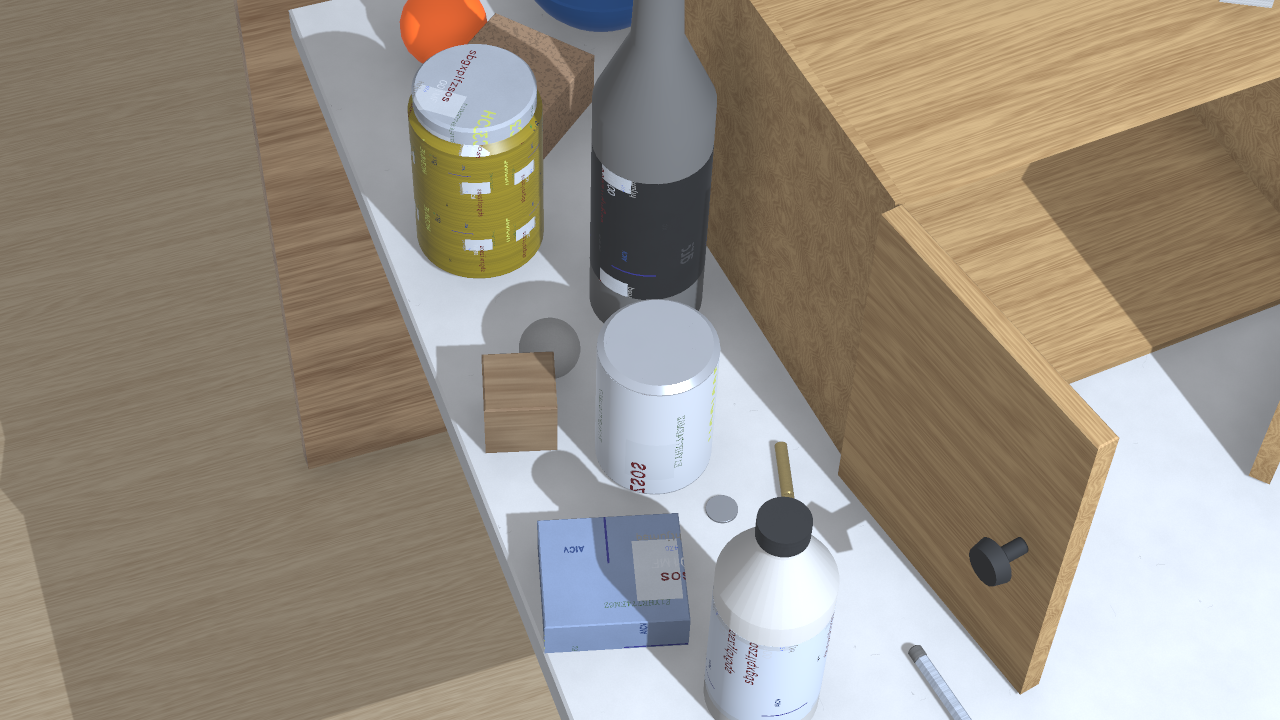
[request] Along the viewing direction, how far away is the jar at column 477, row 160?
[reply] 1.4 m
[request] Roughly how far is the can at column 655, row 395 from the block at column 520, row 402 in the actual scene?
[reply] 0.1 m
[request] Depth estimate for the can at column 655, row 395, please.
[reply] 1.3 m
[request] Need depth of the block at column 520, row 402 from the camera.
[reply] 1.4 m
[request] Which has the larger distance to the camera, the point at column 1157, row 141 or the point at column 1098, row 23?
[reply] the point at column 1157, row 141
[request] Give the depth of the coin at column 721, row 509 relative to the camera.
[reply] 1.4 m
